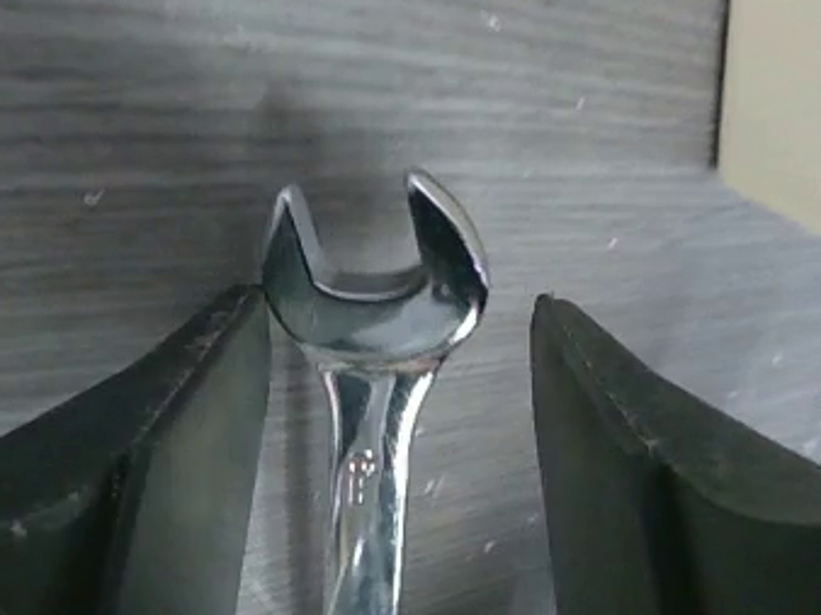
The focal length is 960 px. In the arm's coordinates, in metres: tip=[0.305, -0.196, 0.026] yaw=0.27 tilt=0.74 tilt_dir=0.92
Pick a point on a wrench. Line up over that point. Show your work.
Wrench: at (377, 331)
Spot straight below the gripper: (394, 308)
Offset right in the image ≈ -0.009 m
Offset up in the image ≈ 0.005 m, ignoring height (the point only appears below the landing spot because of the viewpoint)
Image right, in the arm's axes = (cos(yaw), sin(yaw)) = (cos(0.27), sin(0.27)) = (0.964, 0.267)
Image up, in the arm's axes = (-sin(yaw), cos(yaw)) = (-0.267, 0.964)
Move = offset right * image right + offset up * image up = -0.009 * (0.964, 0.267) + 0.005 * (-0.267, 0.964) = (-0.010, 0.002) m
Target = tip + move = (0.305, -0.196) + (-0.010, 0.002) = (0.295, -0.194) m
Distance to move = sqrt((-0.010)^2 + 0.002^2) = 0.010 m
Lined up before the move (within 0.02 m)? 0.010 < 0.02, so yes
